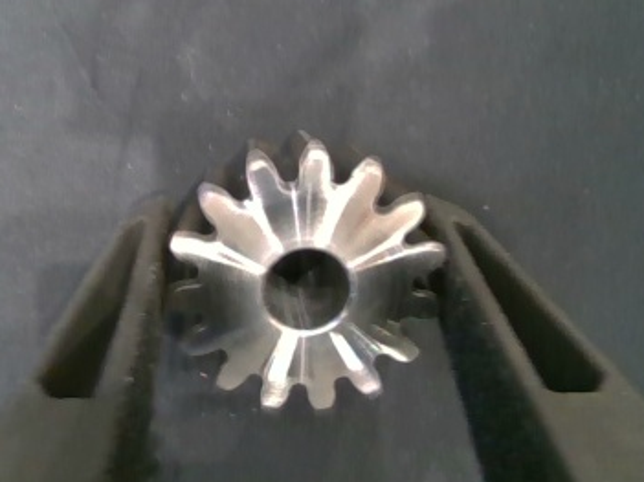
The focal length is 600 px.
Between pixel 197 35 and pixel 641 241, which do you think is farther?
pixel 641 241

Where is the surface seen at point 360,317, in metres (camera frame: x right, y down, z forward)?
(0.006, 0.014, 0.107)

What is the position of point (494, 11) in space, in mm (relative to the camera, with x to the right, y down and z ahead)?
(34, -46, 125)

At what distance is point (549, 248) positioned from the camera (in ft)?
0.464

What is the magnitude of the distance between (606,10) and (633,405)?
8.5cm

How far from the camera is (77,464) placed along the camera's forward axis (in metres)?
0.064

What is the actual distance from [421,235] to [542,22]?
2.08 inches

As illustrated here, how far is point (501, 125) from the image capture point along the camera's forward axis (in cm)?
13.2

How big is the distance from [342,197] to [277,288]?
2.2 centimetres

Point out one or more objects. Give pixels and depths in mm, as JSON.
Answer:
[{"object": "smaller gear", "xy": [307, 286], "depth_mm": 116}]

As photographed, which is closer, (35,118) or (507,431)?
(507,431)

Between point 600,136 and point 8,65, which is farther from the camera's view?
point 600,136

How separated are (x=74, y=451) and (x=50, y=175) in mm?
75

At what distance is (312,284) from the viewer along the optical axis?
0.379ft

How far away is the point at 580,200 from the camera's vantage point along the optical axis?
0.139 metres

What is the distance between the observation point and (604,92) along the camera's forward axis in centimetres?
13.3

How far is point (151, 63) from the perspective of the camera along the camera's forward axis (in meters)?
0.118

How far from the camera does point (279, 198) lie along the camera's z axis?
0.104 metres
